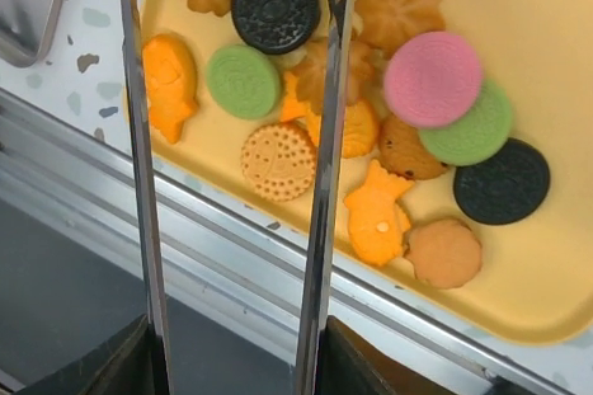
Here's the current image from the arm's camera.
> How far from the tips of my gripper is the tray at [541, 17]?
Roughly 20.8 cm
